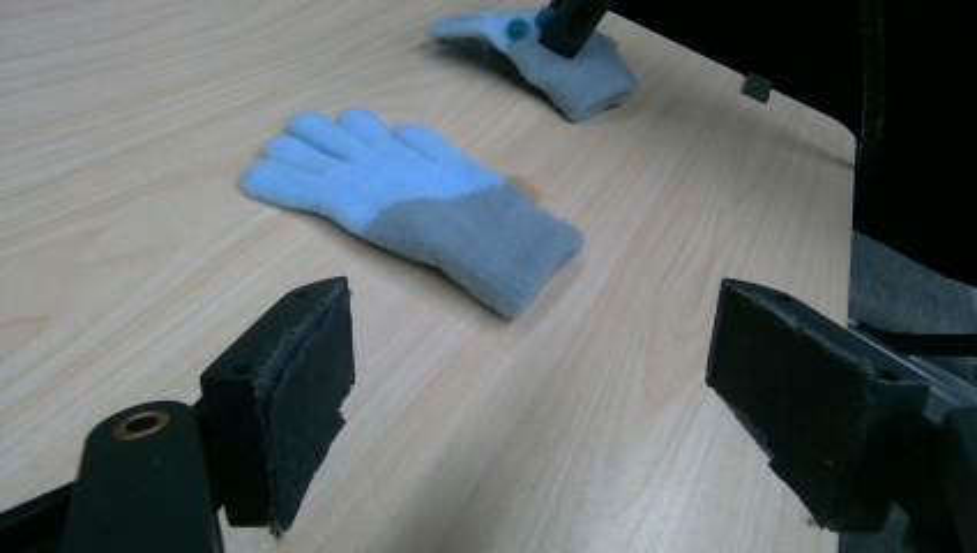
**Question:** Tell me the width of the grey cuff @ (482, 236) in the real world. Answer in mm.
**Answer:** The width of the grey cuff @ (482, 236) is 59 millimetres.

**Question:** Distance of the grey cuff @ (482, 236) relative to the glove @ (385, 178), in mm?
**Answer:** From the glove @ (385, 178) to the grey cuff @ (482, 236) it is 50 millimetres.

